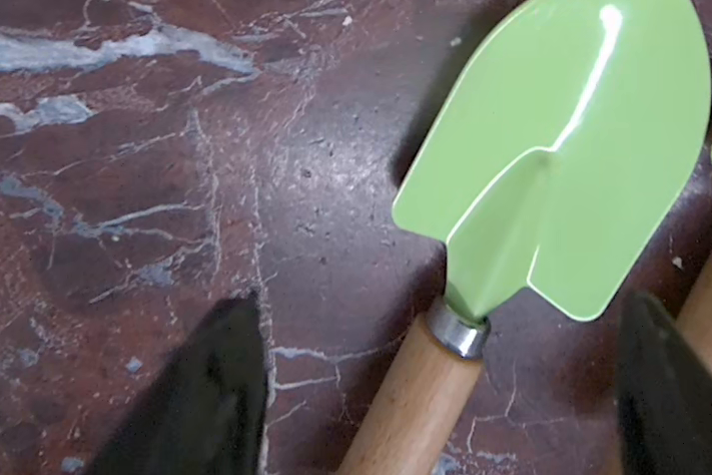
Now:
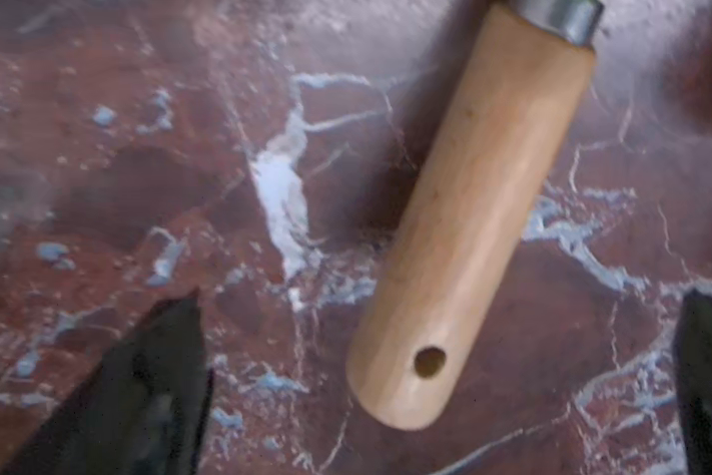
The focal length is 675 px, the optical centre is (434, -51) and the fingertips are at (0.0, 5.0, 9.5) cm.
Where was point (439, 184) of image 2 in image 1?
[365, 450]
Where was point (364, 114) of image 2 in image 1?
[319, 380]
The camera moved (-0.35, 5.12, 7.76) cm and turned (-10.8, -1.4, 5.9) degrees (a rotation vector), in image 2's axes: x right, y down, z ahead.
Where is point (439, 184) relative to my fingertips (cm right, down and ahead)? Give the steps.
Same point in image 1: (365, 450)
Lens distortion: small, but non-square pixels can throw off triangulation
Depth ≈ 13.1 cm
Right of the camera ≈ 0.1 cm
Down from the camera ≈ 4.3 cm
Offset = (right, down, depth) − fingertips = (0.1, 4.3, 13.1) − (0.0, 5.0, 9.5) = (0.1, -0.7, 3.6) cm
Between the fingers? no
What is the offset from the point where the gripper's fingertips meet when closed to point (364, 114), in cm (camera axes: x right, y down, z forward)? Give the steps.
Same point in image 1: (319, 380)
Lens distortion: small, but non-square pixels can throw off triangulation
Depth ≈ 15.0 cm
Right of the camera ≈ -1.6 cm
Down from the camera ≈ 3.4 cm
Offset = (right, down, depth) − fingertips = (-1.6, 3.4, 15.0) − (0.0, 5.0, 9.5) = (-1.6, -1.6, 5.5) cm
Between the fingers? no
